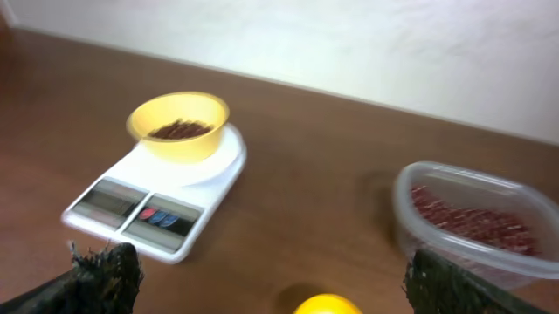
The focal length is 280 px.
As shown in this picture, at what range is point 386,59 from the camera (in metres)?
0.563

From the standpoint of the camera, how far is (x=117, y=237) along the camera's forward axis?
0.297m

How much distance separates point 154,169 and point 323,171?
9.26 inches

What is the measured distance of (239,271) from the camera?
29.4 centimetres

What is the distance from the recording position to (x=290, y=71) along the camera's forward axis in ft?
2.107

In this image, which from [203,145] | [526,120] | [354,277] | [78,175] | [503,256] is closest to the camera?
[503,256]

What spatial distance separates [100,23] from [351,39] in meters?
0.638

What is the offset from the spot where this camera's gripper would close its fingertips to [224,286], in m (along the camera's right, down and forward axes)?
(-0.052, 0.094, 0.186)

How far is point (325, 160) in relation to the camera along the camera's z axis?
44.7 centimetres

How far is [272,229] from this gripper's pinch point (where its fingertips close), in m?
0.248

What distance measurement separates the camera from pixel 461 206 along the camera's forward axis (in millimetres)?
346

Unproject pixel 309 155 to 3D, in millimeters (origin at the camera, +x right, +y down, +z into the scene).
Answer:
(52, -1, 454)

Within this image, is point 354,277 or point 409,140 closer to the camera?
point 354,277

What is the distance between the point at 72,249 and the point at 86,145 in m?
0.195

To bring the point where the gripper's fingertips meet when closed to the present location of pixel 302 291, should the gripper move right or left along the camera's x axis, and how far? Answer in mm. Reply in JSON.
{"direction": "right", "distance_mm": 26}

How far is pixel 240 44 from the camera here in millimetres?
644

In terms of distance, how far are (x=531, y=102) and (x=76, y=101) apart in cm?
85.4

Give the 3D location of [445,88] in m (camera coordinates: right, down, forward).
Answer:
(0.334, -0.135, 0.558)

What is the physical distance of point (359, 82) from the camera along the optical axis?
23.84 inches

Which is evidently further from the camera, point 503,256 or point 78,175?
point 78,175

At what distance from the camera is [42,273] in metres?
0.277

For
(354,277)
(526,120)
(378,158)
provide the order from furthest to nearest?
(526,120), (378,158), (354,277)

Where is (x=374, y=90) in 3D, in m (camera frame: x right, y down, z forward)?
(0.208, -0.142, 0.606)

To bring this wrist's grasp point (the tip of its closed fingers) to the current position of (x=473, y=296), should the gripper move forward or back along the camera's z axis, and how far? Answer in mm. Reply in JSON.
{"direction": "back", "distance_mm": 29}

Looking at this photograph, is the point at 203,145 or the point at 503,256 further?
the point at 203,145

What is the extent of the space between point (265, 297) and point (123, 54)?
0.721 m

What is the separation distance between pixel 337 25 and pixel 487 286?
57.4 centimetres
